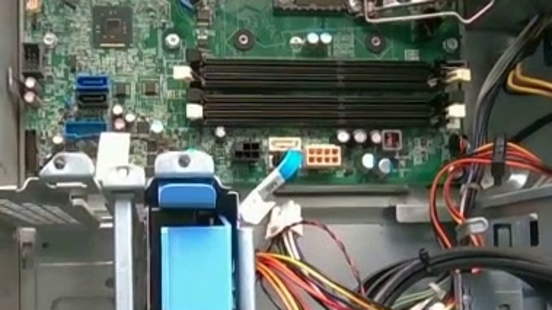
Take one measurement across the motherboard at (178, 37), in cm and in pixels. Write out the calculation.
Actual size ≈ 24.5 cm
Edges: (24, 37), (459, 37)
Size in the image = 459 − 24 = 435 px
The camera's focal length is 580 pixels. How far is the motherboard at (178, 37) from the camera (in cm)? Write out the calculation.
Depth = focal length × actual size ÷ size in the image = 580 × 24.5 ÷ 435 = 32.7 cm
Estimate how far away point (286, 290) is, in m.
0.262
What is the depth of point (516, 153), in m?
0.288
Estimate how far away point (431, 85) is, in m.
0.320
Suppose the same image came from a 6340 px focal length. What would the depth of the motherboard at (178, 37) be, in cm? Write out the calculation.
Depth = focal length × actual size ÷ size in the image = 6340 × 24.5 ÷ 435 = 357.1 cm
